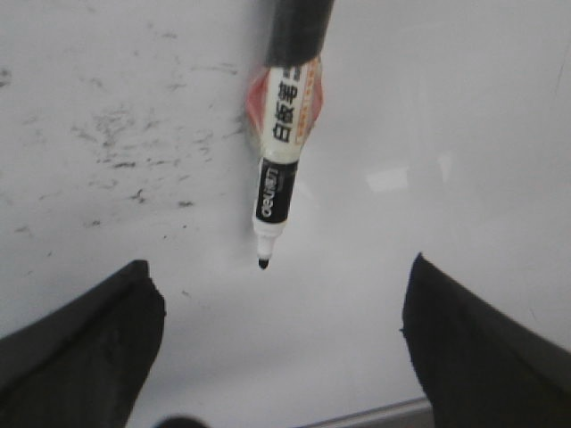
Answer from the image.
### Report the distance the marker lies ahead of the fingertips along the gripper's heading.
A) 3.4 centimetres
B) 8.2 centimetres
C) 5.3 centimetres
D) 12.8 centimetres
C

